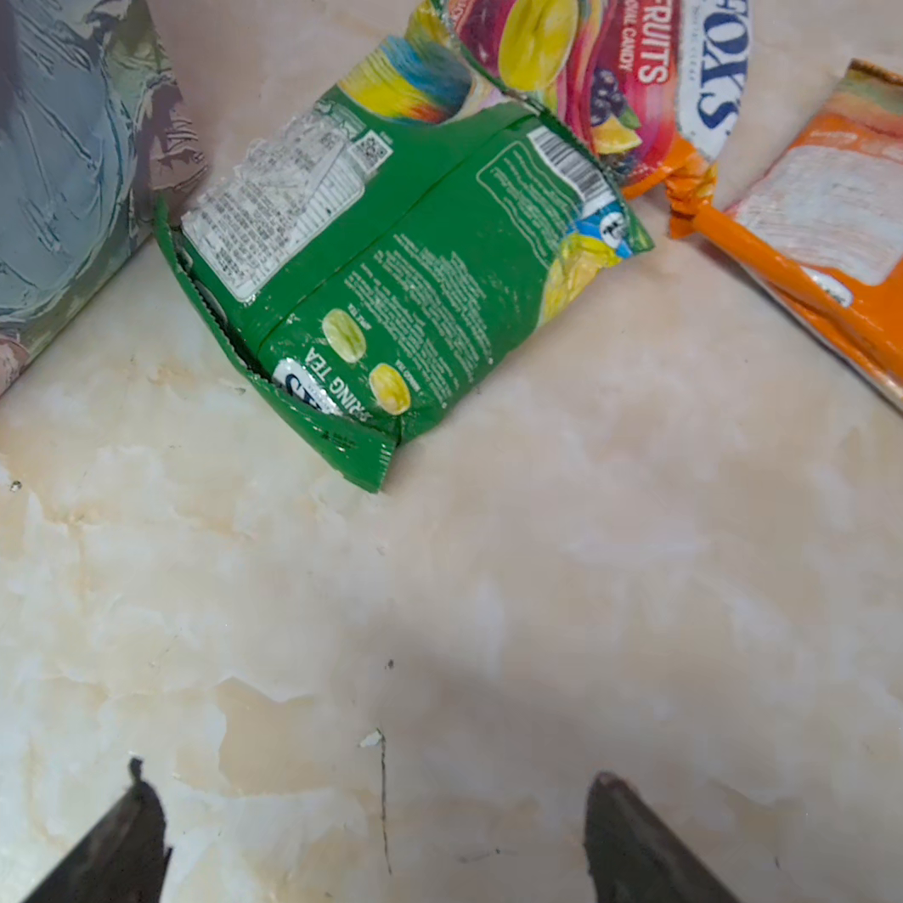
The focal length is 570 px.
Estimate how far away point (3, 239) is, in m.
0.159
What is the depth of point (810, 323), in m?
0.216
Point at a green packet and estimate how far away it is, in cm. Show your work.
Position in the image: (397, 235)
Edges: (242, 372), (537, 110)
Size in the image = sqrt((537 - 242)**2 + (372 - 110)**2) = 395 px
Actual size ~ 13.8 cm
Depth = focal length * actual size / size in the image = 570 * 13.8 / 395 = 19.9 cm
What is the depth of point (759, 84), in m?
0.281
